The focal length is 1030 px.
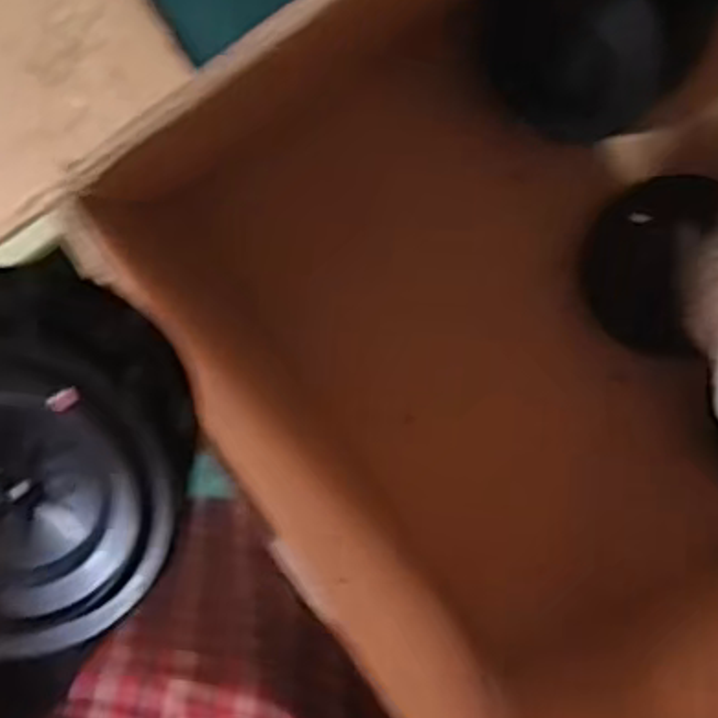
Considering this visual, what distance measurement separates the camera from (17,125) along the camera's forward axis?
53.8cm

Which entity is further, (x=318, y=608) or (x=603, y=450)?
(x=603, y=450)

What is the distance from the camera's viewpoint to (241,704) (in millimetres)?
443

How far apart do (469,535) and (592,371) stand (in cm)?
12.8

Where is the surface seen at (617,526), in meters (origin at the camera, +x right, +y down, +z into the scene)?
(0.155, 0.101, 0.631)

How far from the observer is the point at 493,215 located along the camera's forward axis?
2.037 ft

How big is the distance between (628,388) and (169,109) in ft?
1.160

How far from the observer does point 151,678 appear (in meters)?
0.446

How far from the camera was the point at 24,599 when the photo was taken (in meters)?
0.302

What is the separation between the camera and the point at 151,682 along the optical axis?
44.3 cm

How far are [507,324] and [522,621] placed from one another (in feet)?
0.603

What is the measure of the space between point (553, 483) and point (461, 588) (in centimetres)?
8.8

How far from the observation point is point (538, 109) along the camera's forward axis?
0.590 meters

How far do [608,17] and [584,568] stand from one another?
0.320 m

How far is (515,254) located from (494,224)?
0.86 inches

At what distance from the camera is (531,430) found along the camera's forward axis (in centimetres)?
64.7

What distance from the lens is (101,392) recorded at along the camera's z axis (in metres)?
0.285

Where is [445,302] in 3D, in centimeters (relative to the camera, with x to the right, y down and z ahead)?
(5.3, -3.6, 64.2)

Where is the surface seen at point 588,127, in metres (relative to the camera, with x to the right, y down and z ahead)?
(0.129, -0.131, 0.587)
